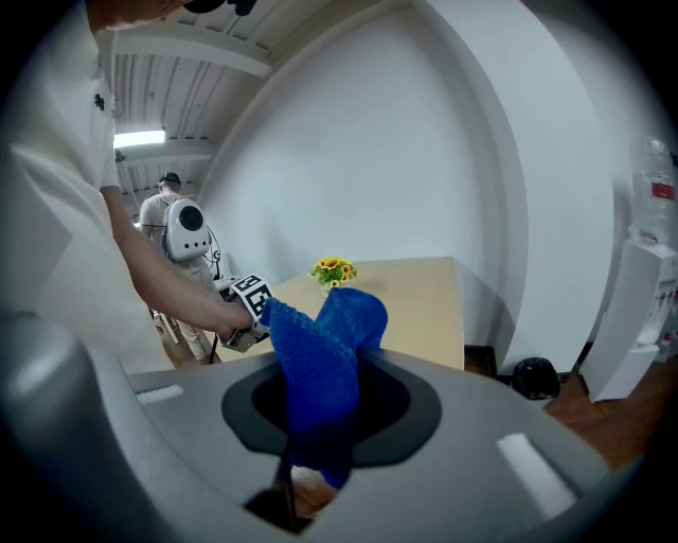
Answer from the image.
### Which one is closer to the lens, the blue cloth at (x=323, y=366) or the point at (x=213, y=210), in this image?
The blue cloth at (x=323, y=366).

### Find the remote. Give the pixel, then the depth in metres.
I can't answer that: there isn't a remote in the photo.

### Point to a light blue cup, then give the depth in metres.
I can't tell, because I don't see any light blue cup.

